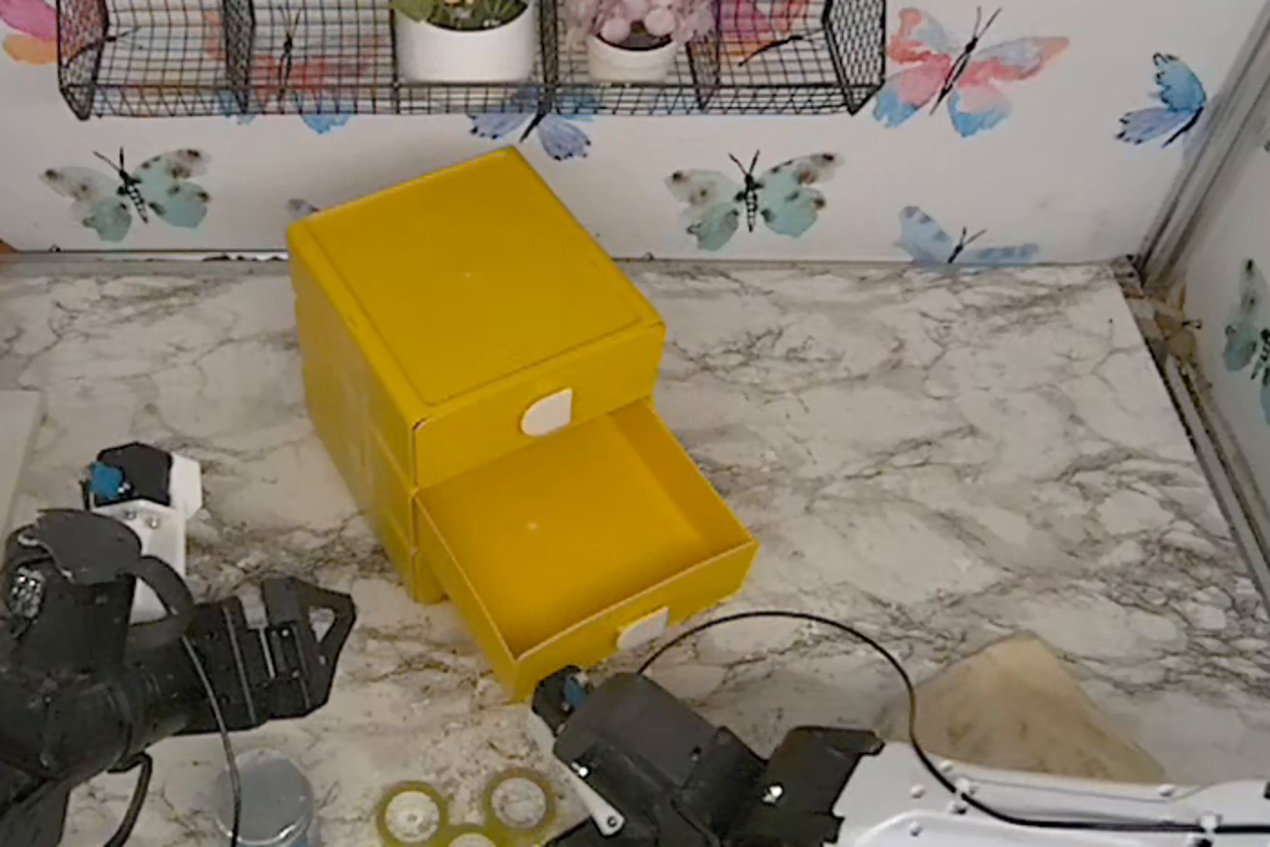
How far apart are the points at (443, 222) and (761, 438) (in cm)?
34.1
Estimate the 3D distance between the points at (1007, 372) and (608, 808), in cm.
60.1
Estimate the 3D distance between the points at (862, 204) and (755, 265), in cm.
10.8
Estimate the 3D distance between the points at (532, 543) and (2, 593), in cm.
47.7
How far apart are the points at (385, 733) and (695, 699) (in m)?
0.220
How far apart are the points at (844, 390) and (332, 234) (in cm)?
47.3
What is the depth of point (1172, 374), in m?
1.190
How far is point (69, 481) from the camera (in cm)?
109.1
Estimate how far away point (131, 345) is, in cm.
118.4
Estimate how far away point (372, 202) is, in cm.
97.3
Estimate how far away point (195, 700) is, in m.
0.659
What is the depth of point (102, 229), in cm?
125.7
